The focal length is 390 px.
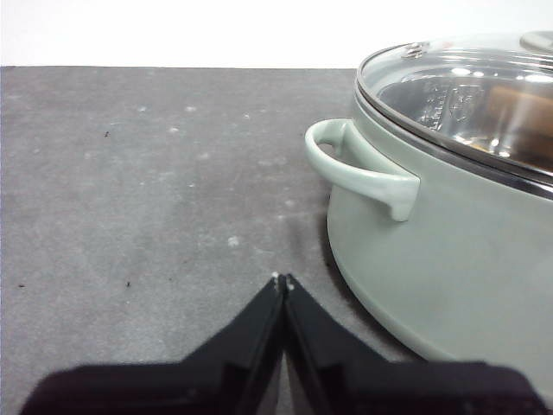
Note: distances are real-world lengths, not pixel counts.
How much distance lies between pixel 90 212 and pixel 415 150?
0.29 metres

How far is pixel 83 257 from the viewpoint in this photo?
11.97 inches

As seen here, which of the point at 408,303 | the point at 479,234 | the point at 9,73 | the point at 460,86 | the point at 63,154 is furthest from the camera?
the point at 9,73

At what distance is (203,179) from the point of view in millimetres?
404

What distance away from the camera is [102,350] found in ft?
0.79

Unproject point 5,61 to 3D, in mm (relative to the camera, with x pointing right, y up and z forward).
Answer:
(-481, 254, 679)

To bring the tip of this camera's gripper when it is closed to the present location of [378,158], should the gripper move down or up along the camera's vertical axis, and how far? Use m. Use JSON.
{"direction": "up", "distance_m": 0.052}

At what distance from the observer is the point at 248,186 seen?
15.62 inches

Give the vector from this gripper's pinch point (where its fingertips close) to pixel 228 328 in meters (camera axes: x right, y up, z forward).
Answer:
(-0.013, -0.002, -0.040)

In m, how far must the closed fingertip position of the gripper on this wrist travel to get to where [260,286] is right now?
0.16

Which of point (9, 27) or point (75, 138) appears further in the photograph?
point (9, 27)

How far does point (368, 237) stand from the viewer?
22.8cm

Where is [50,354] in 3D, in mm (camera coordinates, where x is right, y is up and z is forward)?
(-140, -88, 237)

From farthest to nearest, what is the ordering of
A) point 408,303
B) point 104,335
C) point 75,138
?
point 75,138, point 104,335, point 408,303

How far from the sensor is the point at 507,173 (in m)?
0.16

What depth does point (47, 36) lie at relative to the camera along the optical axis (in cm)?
66.6

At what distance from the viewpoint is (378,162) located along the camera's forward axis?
7.68 inches

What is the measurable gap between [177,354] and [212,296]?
0.05 meters

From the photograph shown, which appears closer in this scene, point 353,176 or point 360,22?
point 353,176

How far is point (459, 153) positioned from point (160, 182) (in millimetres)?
303

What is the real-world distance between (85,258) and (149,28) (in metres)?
0.52

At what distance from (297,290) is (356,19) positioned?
722mm

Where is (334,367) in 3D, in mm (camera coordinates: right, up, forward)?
(8, -25, 62)

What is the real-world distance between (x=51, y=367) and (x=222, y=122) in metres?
0.36

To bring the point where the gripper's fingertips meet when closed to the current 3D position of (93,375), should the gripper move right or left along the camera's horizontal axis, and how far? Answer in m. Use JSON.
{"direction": "left", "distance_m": 0.027}

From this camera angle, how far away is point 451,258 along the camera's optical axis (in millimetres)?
187

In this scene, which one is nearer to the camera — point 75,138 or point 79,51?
point 75,138
